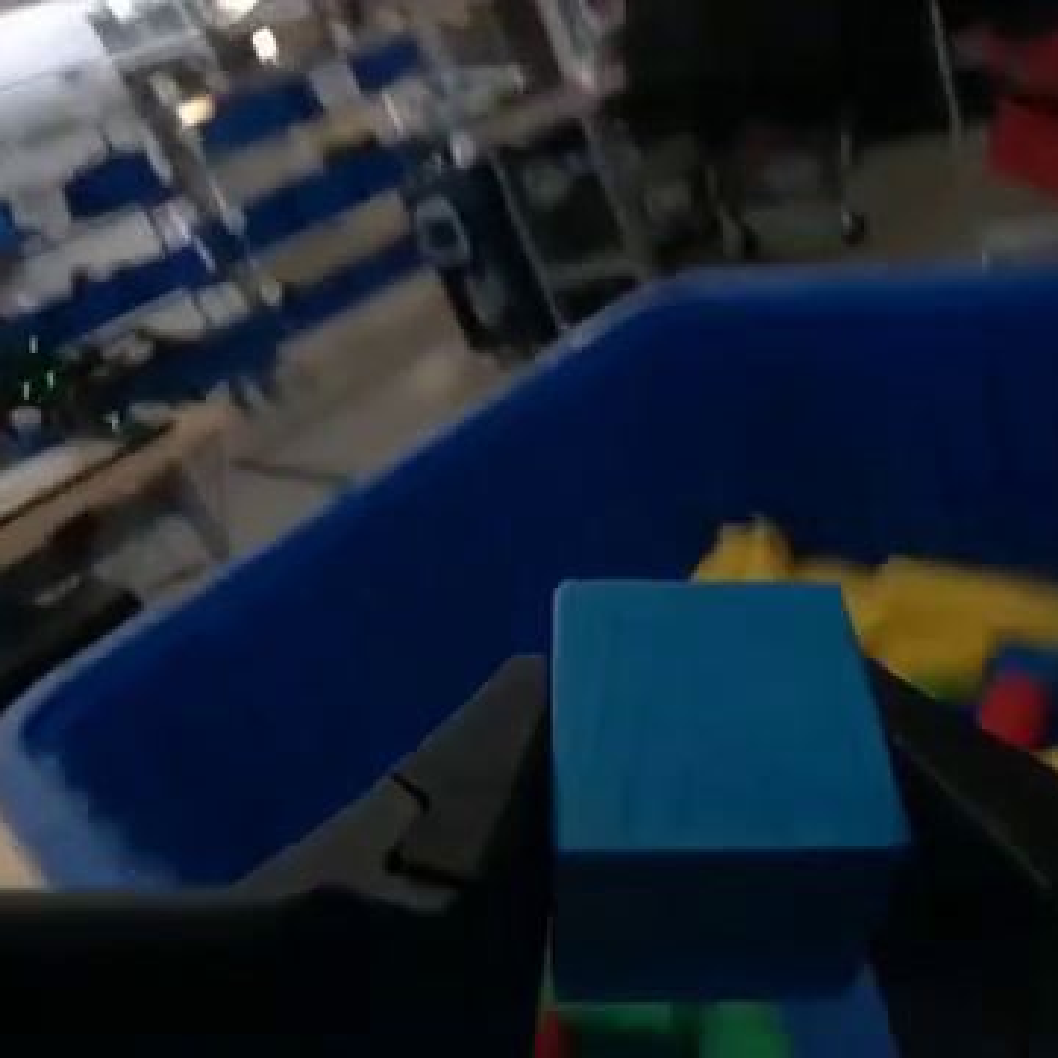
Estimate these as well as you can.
Measured across, the blue block at pixel [727, 794] comes to 2.8cm.
The longest measurement of the blue block at pixel [727, 794] is around 4.0cm.
The camera sees the blue block at pixel [727, 794] at a depth of 7.8cm.
